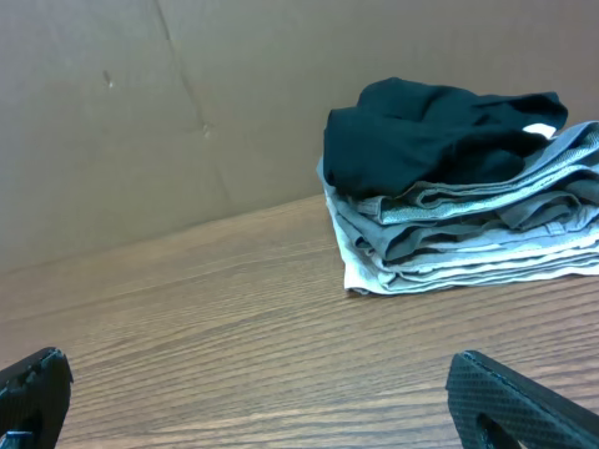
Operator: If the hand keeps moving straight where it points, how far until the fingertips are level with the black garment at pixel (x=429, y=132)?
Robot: 11.2 in ahead.
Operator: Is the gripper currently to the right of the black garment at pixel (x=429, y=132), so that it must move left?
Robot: No.
